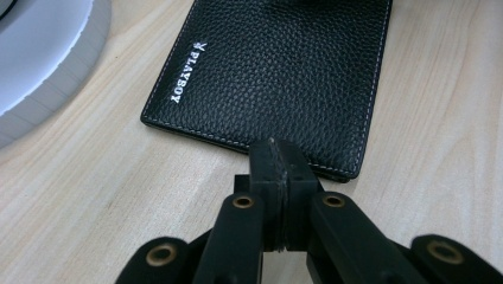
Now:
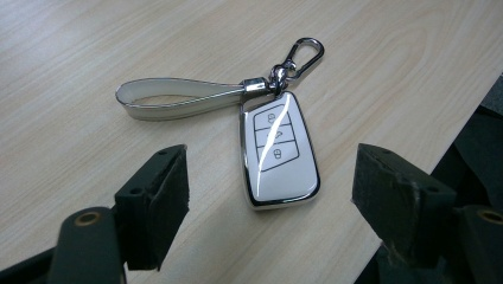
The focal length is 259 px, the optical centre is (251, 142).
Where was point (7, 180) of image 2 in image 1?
out of view
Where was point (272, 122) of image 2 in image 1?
out of view
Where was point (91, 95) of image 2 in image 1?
out of view
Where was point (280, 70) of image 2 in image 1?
out of view
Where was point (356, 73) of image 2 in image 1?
out of view
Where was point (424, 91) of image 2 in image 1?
out of view
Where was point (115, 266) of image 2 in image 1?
on the gripper
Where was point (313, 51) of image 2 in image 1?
out of view
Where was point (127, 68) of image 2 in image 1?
out of view
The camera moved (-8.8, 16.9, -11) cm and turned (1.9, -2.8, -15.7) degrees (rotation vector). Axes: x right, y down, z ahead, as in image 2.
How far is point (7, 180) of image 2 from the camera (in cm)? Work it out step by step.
In image 1: out of view, so can't triangulate
Depth by eye ≈ 14.0 cm
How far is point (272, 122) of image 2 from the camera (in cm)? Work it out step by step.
In image 1: out of view, so can't triangulate
Depth by eye ≈ 14.4 cm
